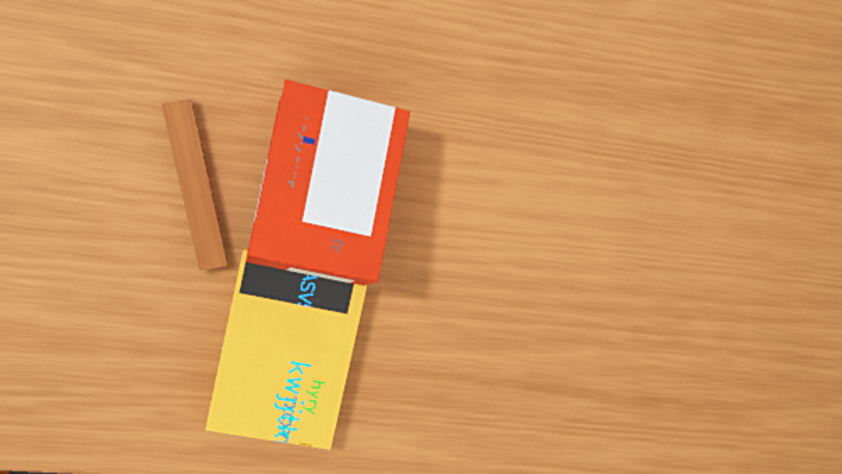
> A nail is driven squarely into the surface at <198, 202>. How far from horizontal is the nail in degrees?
90
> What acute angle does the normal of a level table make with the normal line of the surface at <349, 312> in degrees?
0
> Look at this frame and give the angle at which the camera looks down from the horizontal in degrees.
77
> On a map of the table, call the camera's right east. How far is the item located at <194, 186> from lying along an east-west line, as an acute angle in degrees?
80
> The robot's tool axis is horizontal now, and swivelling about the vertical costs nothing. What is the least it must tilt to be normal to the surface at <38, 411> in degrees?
90
